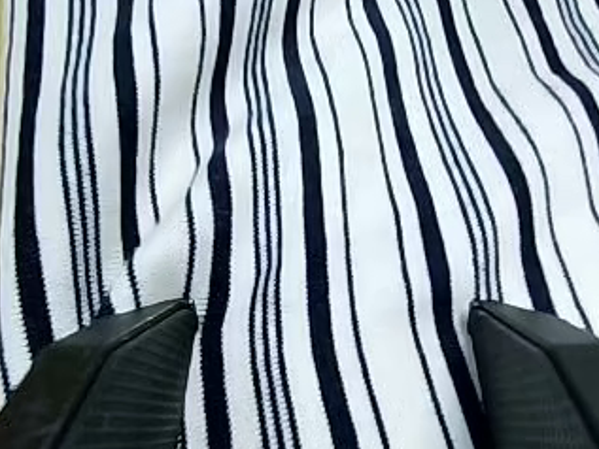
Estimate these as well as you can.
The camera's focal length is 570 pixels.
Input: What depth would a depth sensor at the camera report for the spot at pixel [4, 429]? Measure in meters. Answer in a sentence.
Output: Its depth is about 0.061 m.
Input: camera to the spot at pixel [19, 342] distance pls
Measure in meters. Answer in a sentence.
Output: I'd estimate 0.105 m.
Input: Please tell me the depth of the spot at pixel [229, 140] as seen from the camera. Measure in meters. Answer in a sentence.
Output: It's about 0.122 m away.
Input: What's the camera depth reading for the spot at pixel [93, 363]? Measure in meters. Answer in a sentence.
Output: It's 0.069 m away.
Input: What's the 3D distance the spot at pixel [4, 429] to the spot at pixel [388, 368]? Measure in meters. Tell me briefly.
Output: About 0.059 m, straight-line.
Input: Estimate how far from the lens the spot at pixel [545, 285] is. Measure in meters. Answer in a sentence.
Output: The camera is 0.107 m from the spot at pixel [545, 285].
